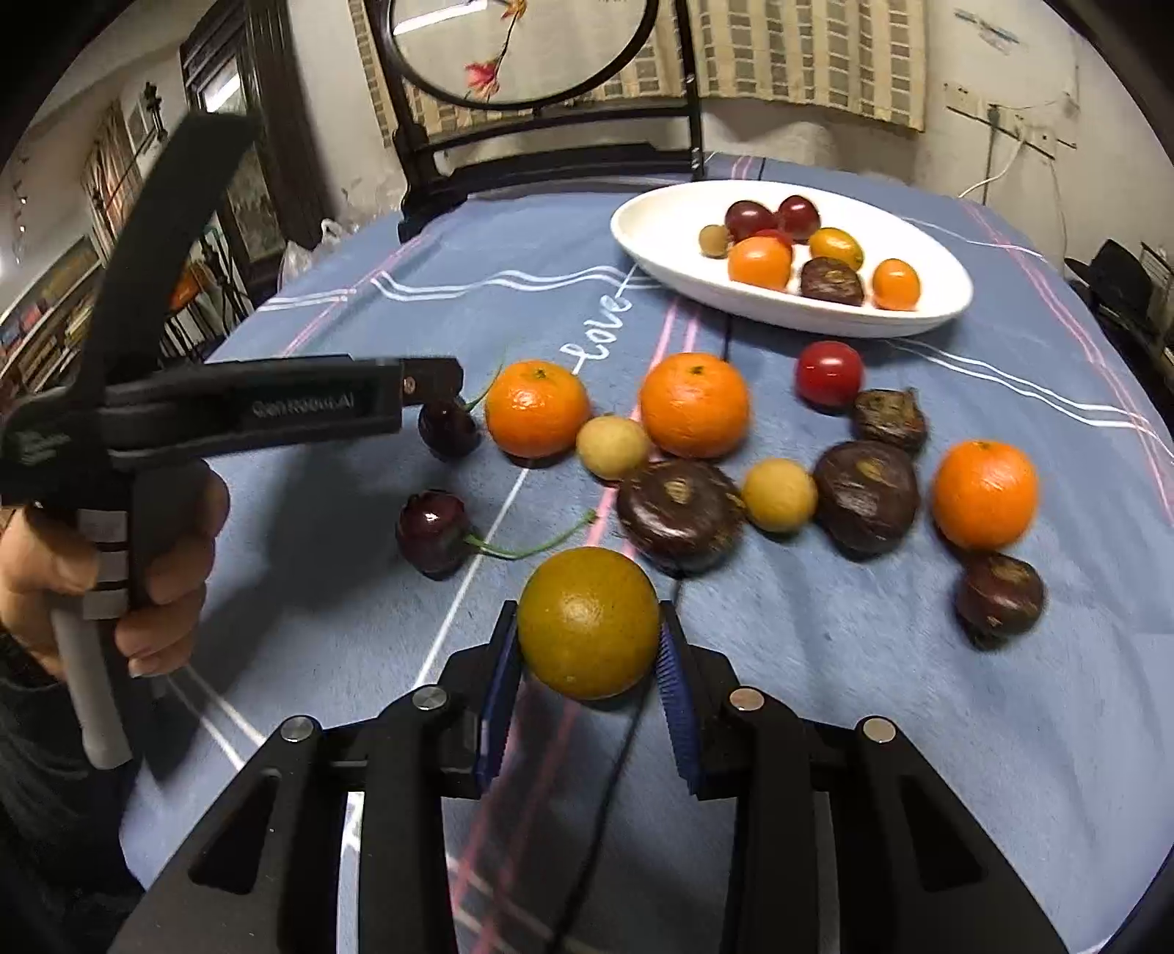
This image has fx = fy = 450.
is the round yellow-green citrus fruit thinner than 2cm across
No.

